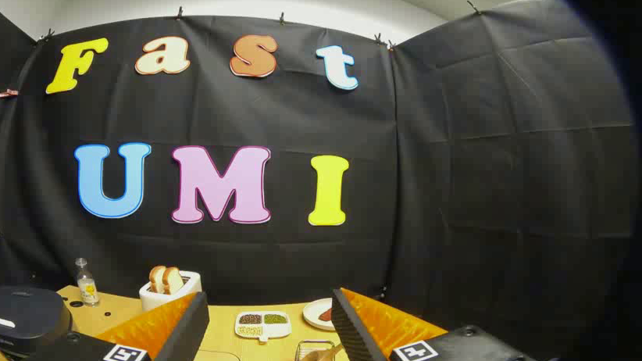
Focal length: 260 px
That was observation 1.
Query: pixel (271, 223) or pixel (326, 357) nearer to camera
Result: pixel (326, 357)
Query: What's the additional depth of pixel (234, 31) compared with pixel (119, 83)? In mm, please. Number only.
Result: 247
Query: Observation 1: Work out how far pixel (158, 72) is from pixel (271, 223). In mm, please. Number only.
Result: 820
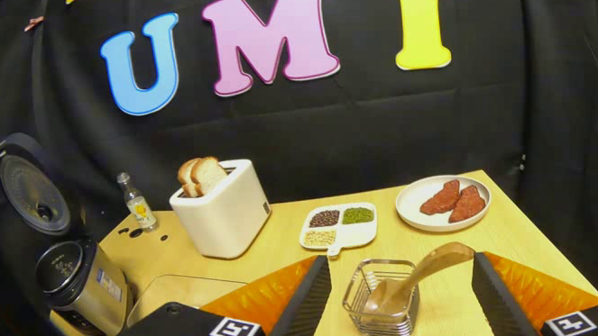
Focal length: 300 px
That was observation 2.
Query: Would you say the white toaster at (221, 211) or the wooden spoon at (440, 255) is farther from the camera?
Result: white toaster
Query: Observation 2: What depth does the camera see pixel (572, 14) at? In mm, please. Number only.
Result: 407
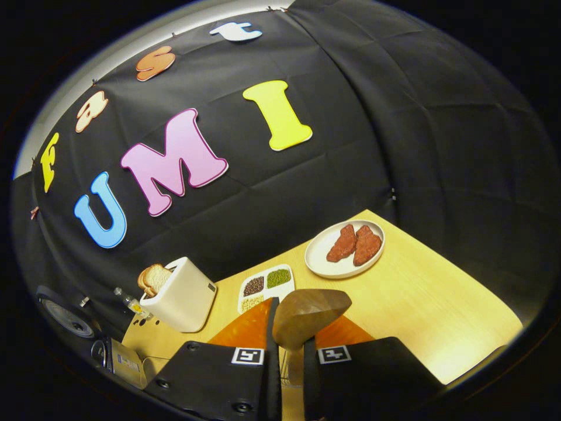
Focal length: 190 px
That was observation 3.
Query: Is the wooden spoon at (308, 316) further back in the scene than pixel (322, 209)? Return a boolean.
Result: False
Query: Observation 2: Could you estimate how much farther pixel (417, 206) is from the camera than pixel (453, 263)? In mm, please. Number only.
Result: 362
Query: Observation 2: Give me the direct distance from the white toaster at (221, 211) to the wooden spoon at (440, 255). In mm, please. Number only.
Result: 432
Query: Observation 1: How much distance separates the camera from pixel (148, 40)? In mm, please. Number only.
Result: 721
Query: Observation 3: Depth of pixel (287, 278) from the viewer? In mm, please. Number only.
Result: 432
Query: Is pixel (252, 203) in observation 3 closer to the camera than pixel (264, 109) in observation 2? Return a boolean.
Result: True
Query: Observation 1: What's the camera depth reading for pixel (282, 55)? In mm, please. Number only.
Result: 1015
